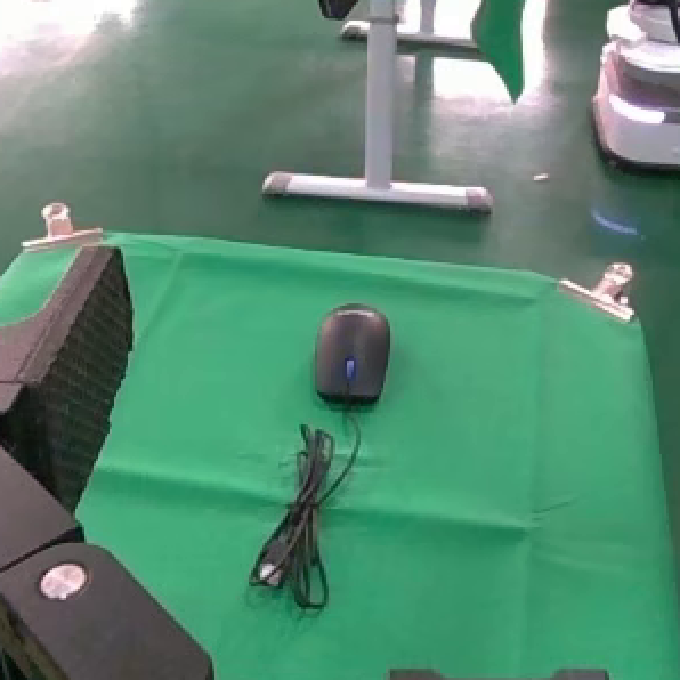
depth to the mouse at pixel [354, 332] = 80.4 centimeters
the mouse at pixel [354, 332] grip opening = 5.8 centimeters
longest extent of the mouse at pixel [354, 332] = 8.4 centimeters
